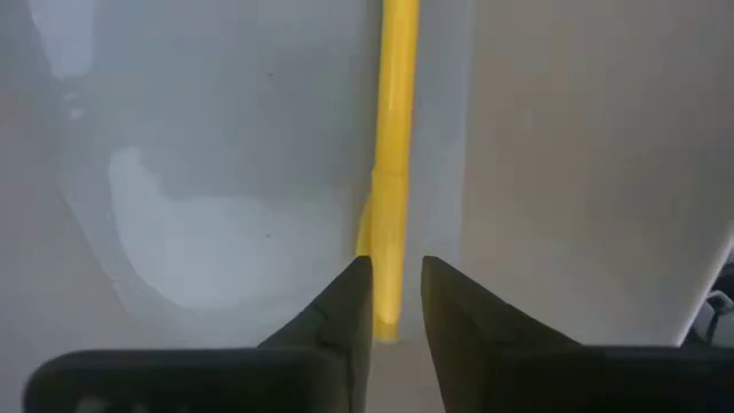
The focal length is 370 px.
What planar nudge makes the fingers point straight at the yellow marker? A rough figure will do. Answer in a sentence.
Slide 0.00 m left and 0.01 m up.

